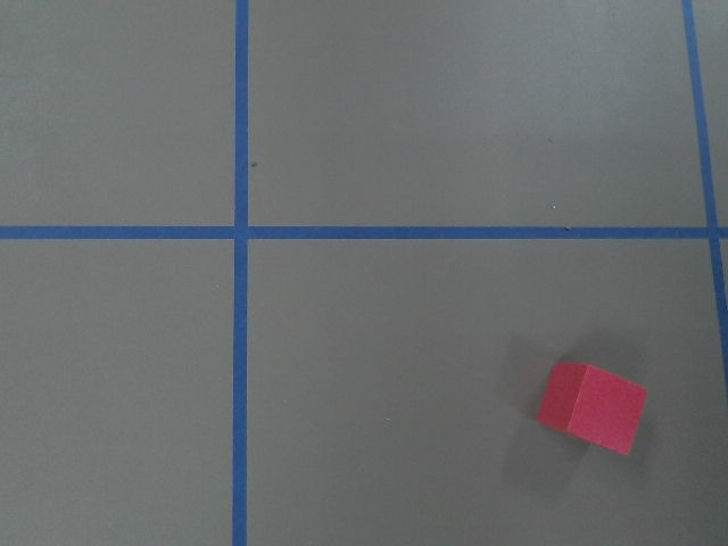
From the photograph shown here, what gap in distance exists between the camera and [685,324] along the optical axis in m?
0.446

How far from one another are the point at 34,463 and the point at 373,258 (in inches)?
11.46

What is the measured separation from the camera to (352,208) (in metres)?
0.428

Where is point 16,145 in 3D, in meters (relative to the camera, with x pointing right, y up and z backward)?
(-0.268, 0.101, -0.406)

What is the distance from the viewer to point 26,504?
37.6 centimetres

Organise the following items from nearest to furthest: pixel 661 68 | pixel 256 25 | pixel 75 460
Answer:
pixel 75 460 < pixel 256 25 < pixel 661 68

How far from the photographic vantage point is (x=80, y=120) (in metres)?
0.413

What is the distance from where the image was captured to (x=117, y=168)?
0.412 metres

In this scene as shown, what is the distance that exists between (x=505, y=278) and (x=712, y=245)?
0.626ft

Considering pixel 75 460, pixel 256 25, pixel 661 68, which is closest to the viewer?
pixel 75 460

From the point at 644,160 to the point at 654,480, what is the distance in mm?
269

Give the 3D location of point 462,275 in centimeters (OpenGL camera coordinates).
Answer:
(8.0, -0.1, -43.1)

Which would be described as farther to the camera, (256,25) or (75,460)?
(256,25)

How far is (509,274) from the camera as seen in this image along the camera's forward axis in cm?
43.6

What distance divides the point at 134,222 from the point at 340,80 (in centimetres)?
20.2

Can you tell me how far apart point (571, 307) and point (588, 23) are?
25.7 cm

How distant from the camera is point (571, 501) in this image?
1.372 feet

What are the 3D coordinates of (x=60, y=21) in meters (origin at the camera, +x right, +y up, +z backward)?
(-0.243, 0.204, -0.421)

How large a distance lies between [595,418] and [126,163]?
402 mm

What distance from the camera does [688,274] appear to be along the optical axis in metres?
0.453

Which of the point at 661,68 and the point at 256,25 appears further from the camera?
the point at 661,68

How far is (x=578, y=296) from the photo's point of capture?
1.442 ft

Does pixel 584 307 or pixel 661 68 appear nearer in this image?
pixel 584 307
